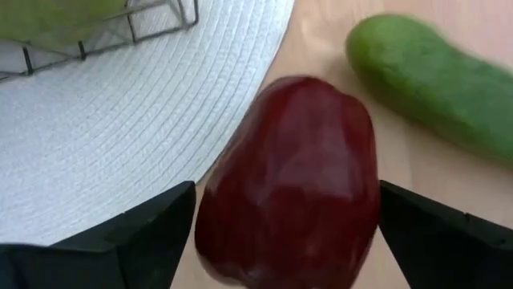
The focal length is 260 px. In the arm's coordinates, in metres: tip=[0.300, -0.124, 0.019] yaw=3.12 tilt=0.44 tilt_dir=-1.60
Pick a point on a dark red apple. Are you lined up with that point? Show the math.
Dark red apple: at (289, 185)
Where the gripper would land: (282, 190)
Error right in the picture ≈ 0.000 m
Error up in the picture ≈ 0.004 m
Picture right, in the arm's axes = (cos(yaw), sin(yaw)) = (cos(3.12), sin(3.12)) = (-1.000, 0.022)
Picture up, in the arm's axes = (-sin(yaw), cos(yaw)) = (-0.022, -1.000)
Move = error right × picture right + error up × picture up = 0.000 × (-1.000, 0.022) + 0.004 × (-0.022, -1.000) = (0.000, -0.004) m
New position = tip + move = (0.300, -0.124) + (0.000, -0.004) = (0.300, -0.128) m
Distance to move = √(0.000² + (-0.004)²) = 0.004 m
Lined up (within 0.02 m)? 0.004 < 0.02, so yes
